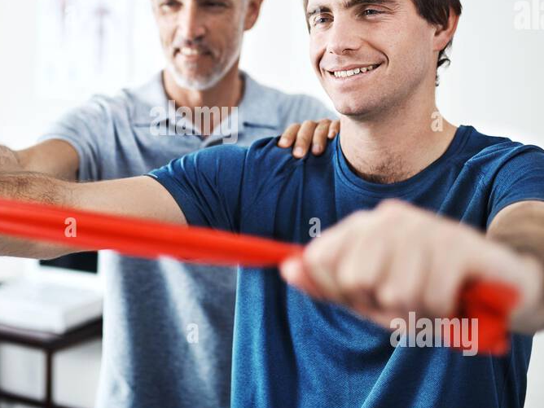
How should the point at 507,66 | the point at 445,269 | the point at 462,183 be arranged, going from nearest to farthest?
the point at 445,269 → the point at 462,183 → the point at 507,66

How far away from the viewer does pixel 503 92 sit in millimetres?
2090

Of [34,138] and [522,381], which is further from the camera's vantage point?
[34,138]

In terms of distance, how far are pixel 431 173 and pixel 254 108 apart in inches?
25.9

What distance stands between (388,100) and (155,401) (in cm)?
95

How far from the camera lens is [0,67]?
9.94 ft

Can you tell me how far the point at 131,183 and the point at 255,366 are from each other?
15.3 inches

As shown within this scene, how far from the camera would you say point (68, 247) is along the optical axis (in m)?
1.22

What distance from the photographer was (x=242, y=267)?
1.38 m

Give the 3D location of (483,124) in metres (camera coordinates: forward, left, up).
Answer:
(2.12, -0.58, 0.22)

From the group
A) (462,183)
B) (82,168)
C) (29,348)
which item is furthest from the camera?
(29,348)

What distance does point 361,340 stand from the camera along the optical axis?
124cm

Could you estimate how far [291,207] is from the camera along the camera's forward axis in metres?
1.32

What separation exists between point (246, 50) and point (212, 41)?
0.76 m

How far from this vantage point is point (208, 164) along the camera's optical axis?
53.0 inches

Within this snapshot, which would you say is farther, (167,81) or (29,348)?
(29,348)

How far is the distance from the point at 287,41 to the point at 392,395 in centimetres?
146

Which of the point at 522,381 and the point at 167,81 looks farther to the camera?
the point at 167,81

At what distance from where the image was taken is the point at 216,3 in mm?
1688

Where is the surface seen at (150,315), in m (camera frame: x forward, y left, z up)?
(1.72, 0.29, -0.26)

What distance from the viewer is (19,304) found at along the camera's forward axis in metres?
2.77

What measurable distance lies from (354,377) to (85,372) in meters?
2.06

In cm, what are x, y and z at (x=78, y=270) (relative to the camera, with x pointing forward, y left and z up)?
(297, 79, -27)
